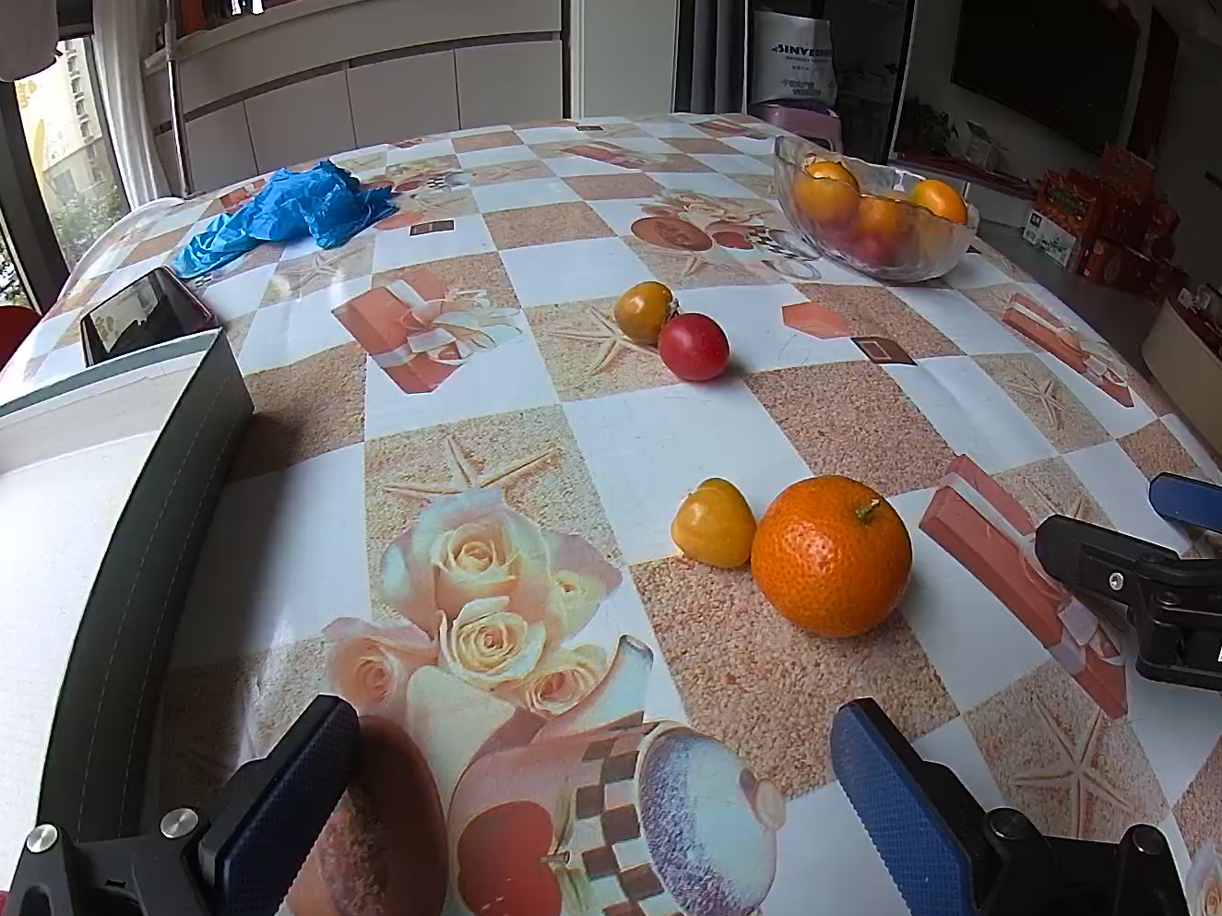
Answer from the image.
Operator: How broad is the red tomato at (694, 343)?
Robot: About 0.9 in.
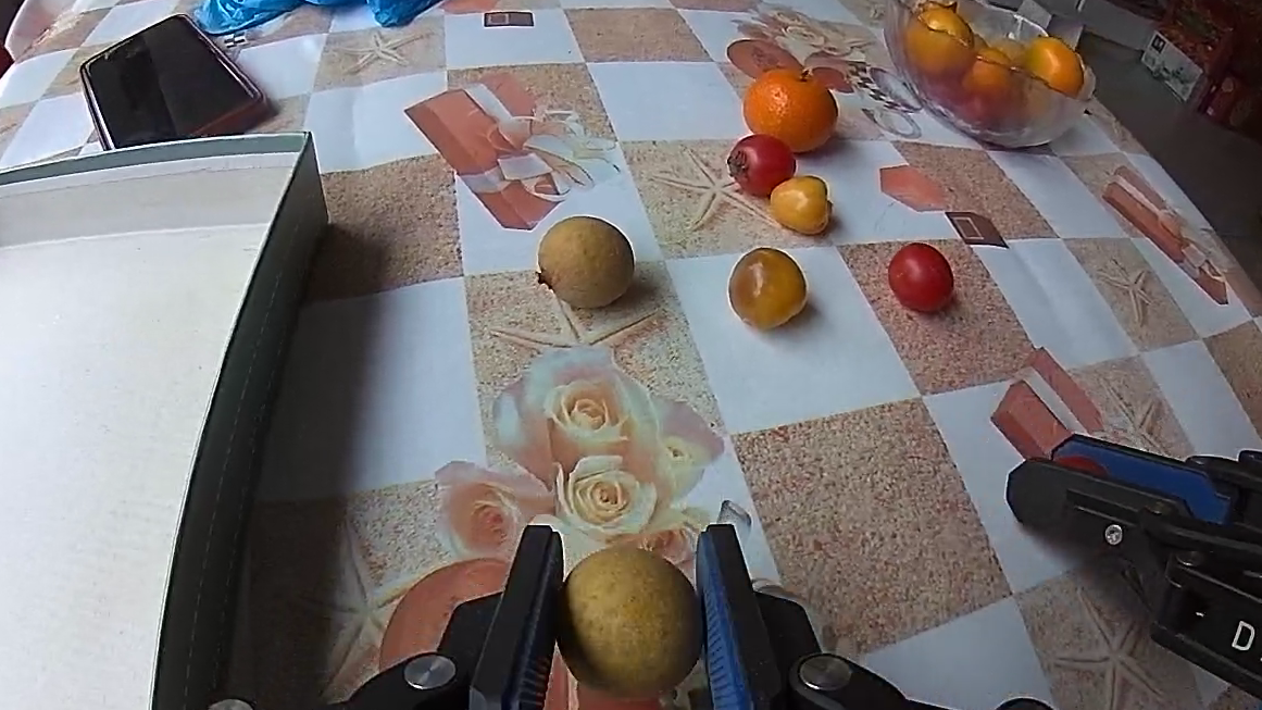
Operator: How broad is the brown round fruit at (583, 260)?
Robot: About 1.1 in.
